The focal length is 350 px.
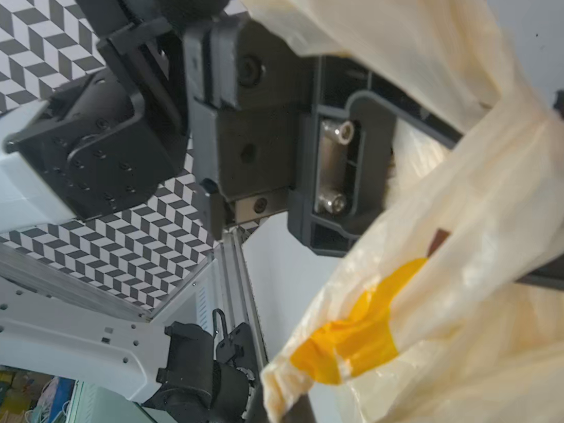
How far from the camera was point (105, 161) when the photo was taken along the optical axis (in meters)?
0.166

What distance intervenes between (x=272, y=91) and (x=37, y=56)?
514 mm

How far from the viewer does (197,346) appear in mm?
407

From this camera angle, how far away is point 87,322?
33.4 centimetres

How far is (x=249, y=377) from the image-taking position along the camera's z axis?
465 mm

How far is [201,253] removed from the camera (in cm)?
72.3

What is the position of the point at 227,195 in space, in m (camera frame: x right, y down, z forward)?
(-0.018, -0.005, 0.115)

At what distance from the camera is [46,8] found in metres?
0.415

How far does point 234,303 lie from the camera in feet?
1.864

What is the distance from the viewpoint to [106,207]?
0.604 ft

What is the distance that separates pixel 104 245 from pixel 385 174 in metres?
0.663

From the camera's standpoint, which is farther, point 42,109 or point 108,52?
point 42,109

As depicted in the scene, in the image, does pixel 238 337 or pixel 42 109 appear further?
pixel 238 337

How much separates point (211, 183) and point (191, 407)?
1.135ft

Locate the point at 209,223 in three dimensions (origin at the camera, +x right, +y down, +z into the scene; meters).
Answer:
(-0.026, 0.004, 0.124)

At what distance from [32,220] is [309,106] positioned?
17.7 cm

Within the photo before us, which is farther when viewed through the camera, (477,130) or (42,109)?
(42,109)

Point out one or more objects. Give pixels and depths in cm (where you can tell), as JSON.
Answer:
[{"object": "knot", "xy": [531, 120]}, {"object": "handle strip", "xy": [298, 374], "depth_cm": 8.3}]
